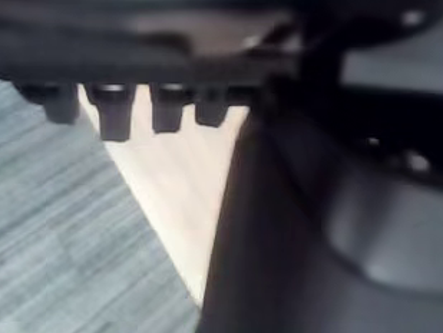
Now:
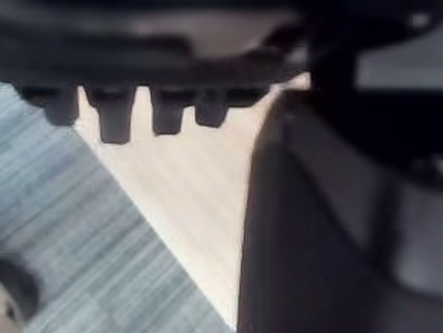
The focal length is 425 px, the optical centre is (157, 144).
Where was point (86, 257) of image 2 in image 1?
[51, 191]
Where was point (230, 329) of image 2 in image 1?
[183, 284]
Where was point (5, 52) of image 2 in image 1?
on the gripper
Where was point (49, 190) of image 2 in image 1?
[21, 118]
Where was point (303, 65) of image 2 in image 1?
on the gripper
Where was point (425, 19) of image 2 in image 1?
on the gripper
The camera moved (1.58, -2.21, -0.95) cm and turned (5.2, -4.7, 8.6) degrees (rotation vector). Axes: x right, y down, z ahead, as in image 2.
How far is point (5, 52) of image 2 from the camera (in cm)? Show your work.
Same point in image 1: it moves with the camera, so can't triangulate
Depth by eye ≈ 5.3 cm
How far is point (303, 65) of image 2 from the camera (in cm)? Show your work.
Same point in image 1: it moves with the camera, so can't triangulate
Depth by eye ≈ 5.5 cm
